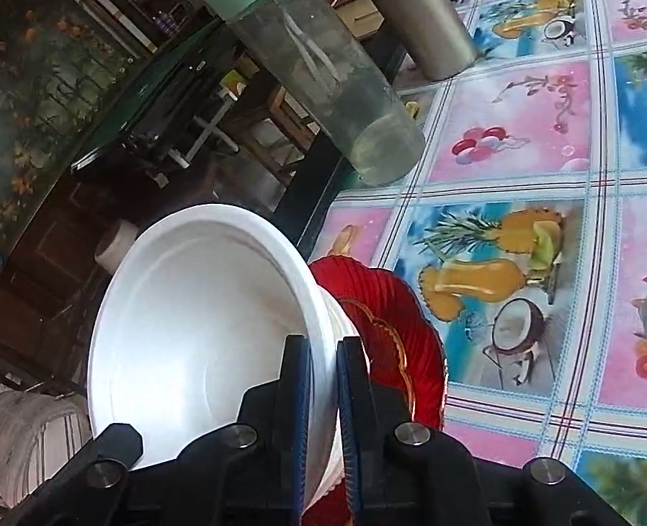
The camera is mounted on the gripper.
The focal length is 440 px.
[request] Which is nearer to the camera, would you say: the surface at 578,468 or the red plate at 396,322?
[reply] The surface at 578,468.
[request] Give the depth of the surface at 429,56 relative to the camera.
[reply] 14.8 inches.
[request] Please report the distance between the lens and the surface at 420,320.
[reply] 8.2 inches.
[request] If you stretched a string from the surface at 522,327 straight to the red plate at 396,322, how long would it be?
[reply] 2.7 inches.
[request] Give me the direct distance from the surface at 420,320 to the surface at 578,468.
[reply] 4.2 inches.
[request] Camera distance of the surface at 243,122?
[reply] 61.1 inches.
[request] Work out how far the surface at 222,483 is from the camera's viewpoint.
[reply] 2.8 inches.
